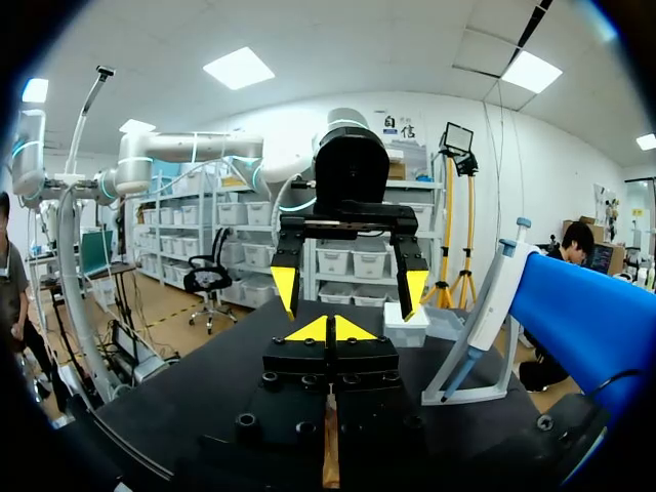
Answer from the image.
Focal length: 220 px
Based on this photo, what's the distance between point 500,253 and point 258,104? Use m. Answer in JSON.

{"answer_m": 3.15}

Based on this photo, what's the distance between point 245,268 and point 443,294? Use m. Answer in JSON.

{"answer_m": 1.90}

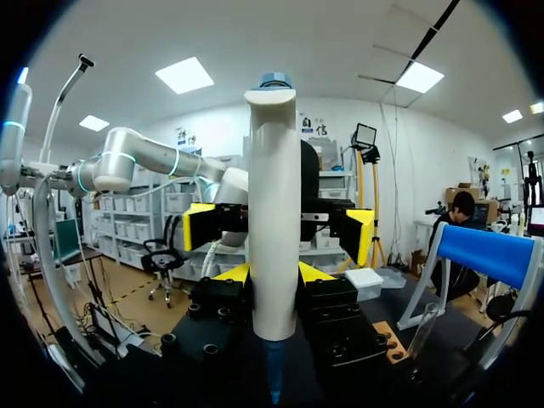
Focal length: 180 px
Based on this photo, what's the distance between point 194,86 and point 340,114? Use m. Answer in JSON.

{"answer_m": 2.10}

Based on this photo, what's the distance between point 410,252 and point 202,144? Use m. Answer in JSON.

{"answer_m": 3.68}

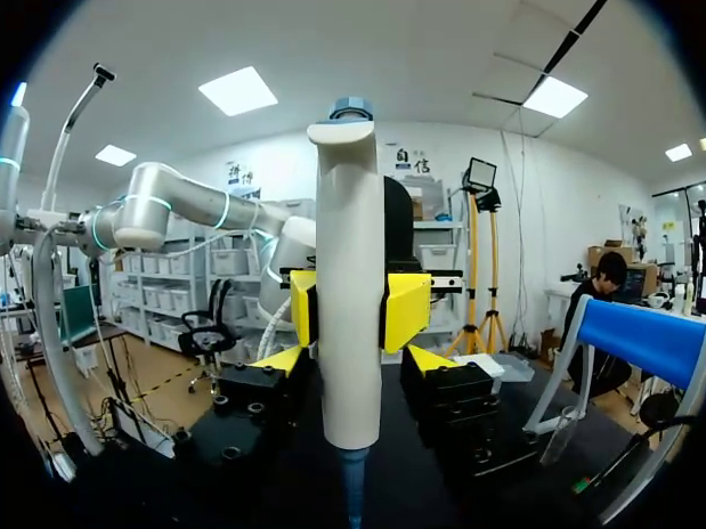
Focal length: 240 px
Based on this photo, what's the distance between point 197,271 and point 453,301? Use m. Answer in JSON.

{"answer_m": 2.59}

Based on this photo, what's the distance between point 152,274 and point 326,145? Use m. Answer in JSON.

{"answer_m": 3.22}

